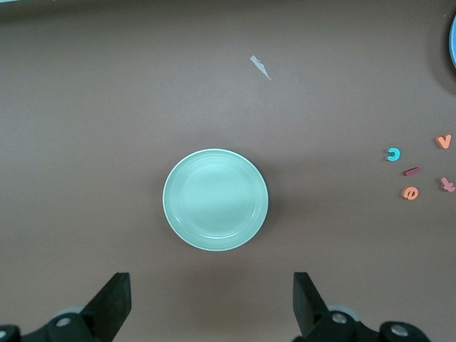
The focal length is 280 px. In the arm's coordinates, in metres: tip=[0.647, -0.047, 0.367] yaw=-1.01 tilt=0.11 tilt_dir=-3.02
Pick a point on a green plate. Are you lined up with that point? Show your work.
Green plate: at (214, 192)
Going straight down, the gripper lands at: (234, 170)
Error right in the image ≈ -0.037 m
Error up in the image ≈ -0.042 m
Image right, in the arm's axes = (cos(yaw), sin(yaw)) = (cos(-1.01), sin(-1.01)) = (0.532, -0.847)
Image up, in the arm's axes = (-sin(yaw), cos(yaw)) = (0.847, 0.532)
Move = error right · image right + error up · image up = -0.037 · (0.532, -0.847) + (-0.042) · (0.847, 0.532) = (-0.055, 0.009) m
Target = tip + move = (0.647, -0.047) + (-0.055, 0.009) = (0.592, -0.038) m
Distance to move = √((-0.055)² + 0.009²) = 0.056 m
Lined up (within 0.02 m)? 0.056 ≥ 0.02, so no
